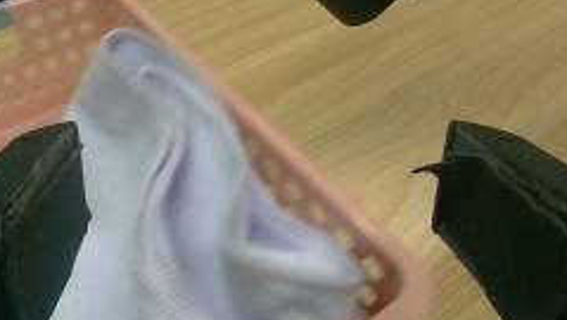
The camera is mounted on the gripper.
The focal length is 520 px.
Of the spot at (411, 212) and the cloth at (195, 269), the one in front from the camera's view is the cloth at (195, 269).
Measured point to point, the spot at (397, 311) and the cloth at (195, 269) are 0.071 meters apart.
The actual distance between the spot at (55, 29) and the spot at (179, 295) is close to 0.229 meters.
